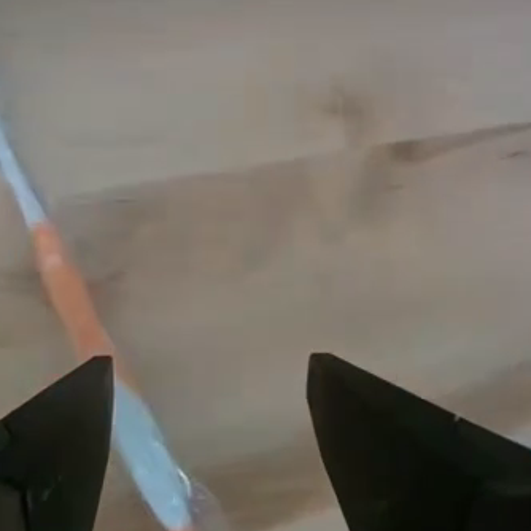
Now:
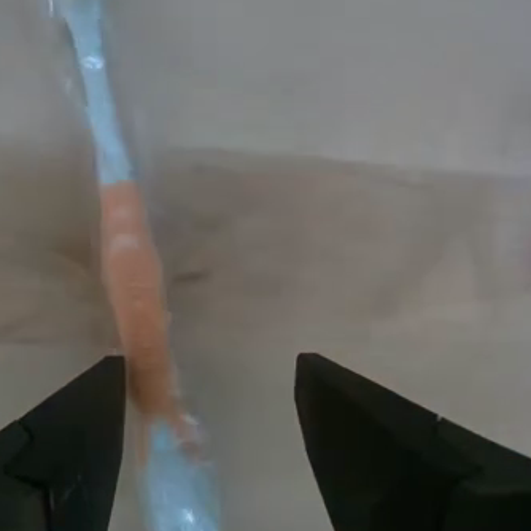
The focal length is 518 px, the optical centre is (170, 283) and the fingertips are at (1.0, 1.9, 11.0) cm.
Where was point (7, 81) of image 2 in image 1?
out of view
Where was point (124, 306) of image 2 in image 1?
[63, 303]
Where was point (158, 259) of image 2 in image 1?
[77, 267]
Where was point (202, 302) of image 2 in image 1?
[128, 292]
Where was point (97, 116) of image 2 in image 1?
[16, 184]
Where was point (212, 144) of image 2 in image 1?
[99, 184]
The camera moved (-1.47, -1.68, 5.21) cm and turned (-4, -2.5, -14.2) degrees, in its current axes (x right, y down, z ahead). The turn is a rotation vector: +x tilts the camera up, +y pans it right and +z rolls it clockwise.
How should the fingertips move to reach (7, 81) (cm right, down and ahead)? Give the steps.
In image 1: out of view, so can't triangulate
Estimated depth ≈ 10.4 cm
Right of the camera = (x - centre x) × depth / focal length = (7 - 170) × 10.4 / 518 = -3.3 cm
Down from the camera = (y - centre y) × depth / focal length = (81 - 283) × 10.4 / 518 = -4.1 cm
From the fingertips = (right, down, depth) - fingertips = (-3.3, -4.1, 10.4) - (1.0, 1.9, 11.0) = (-4.3, -6.0, -0.6) cm
If I closed now, would that point be between the fingertips? no
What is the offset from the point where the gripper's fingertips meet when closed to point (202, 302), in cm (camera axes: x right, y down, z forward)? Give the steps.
In image 1: (128, 292)
Lens distortion: small
Corrected for the turn = (128, 292) rotated by (4, 2.5, 14.2) degrees = (154, 248)
Shift in y = 248 - 302 = -54 px
Pixels from centre = 248 - 283 = -35 px
Depth = (focal length × move down - pixels from centre × move ahead) / shift = (518 × (-1.68) - (-35) × 5.21) / (-54) = (-870.24 - (-182.35)) / (-54) = -687.89 / (-54) = 12.7 cm
Right of the camera = (x - centre x) × depth / focal length = (202 - 170) × 12.7 / 518 = 0.8 cm
Down from the camera = (y - centre y) × depth / focal length = (302 - 283) × 12.7 / 518 = 0.5 cm
From the fingertips = (right, down, depth) - fingertips = (0.8, 0.5, 12.7) - (1.0, 1.9, 11.0) = (-0.2, -1.4, 1.7) cm
If I closed now, would that point be between the fingertips? no
